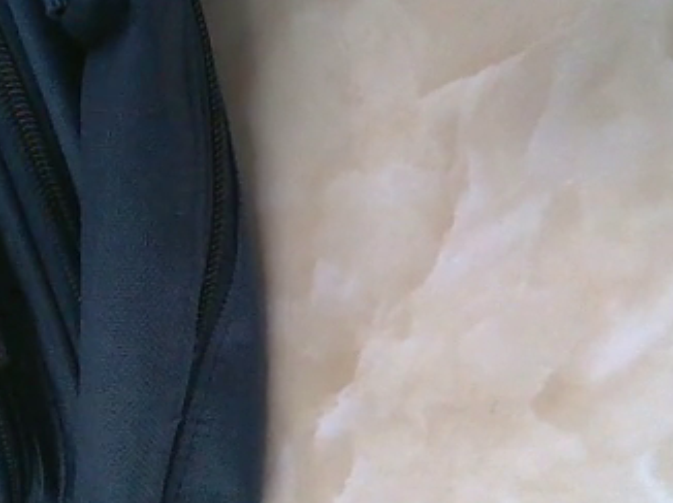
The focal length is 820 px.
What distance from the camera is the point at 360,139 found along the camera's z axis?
0.595ft

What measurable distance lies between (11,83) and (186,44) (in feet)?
0.131

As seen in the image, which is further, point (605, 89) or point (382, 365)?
point (382, 365)

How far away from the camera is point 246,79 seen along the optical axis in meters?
0.191

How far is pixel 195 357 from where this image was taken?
0.172 metres

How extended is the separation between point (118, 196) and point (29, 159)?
0.088 ft

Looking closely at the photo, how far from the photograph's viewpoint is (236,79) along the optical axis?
0.631 ft

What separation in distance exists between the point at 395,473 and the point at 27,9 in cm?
13.1

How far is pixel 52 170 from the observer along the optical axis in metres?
0.169

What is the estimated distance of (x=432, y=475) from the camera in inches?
7.43

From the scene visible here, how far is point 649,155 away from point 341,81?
0.212 feet

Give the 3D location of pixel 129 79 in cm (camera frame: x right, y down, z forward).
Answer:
(-3.9, -3.3, 15.3)

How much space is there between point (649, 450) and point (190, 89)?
115mm

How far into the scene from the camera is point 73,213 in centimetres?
17.1

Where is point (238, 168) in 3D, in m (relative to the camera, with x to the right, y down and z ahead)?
(-0.024, -0.020, 0.197)

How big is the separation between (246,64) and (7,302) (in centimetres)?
7.7

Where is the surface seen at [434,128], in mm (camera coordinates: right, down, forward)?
(20, -25, 174)

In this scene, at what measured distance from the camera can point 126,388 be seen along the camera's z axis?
0.161 meters

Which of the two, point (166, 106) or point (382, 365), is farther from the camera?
point (382, 365)

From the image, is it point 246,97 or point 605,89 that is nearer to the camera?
point 605,89

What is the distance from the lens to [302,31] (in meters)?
0.183
